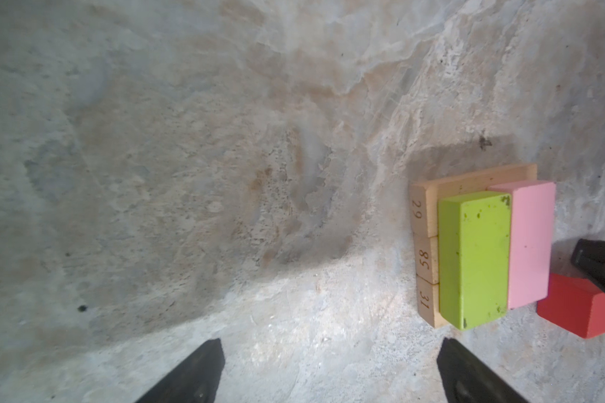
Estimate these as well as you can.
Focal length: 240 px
1. If the arm reached for the image centre instead of the lime-green block at (474, 216), which way would it be off from the lime-green block at (474, 216), left or right?
[A] left
[B] right
A
2. Is it false that the lime-green block at (474, 216) sits left of the photo's centre?
[A] yes
[B] no
A
